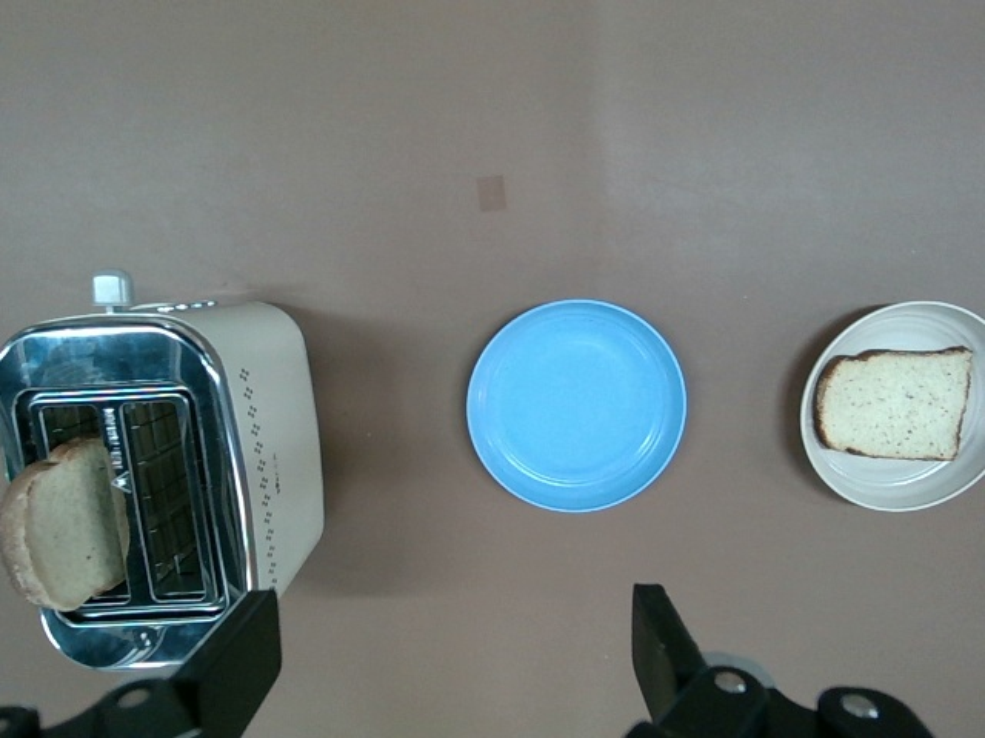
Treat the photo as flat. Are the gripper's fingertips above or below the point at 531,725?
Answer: above
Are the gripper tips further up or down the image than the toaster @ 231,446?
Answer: down
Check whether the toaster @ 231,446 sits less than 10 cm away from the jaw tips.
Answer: no
